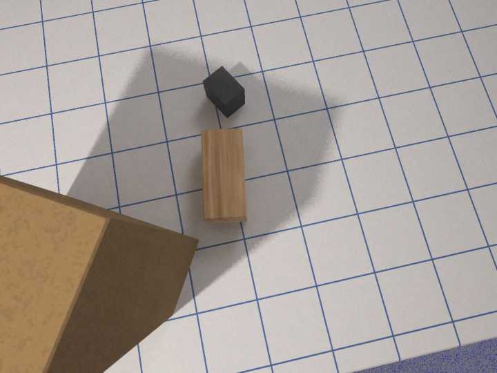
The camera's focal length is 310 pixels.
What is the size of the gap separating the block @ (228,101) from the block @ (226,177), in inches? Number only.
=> 1
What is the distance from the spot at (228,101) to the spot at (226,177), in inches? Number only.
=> 3
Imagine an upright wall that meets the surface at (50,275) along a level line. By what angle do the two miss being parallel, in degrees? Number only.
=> 90
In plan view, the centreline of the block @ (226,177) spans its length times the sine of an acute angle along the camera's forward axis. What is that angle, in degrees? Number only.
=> 87
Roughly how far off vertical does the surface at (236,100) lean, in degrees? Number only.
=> 1
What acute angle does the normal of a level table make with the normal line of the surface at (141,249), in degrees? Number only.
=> 90
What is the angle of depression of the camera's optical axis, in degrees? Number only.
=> 78
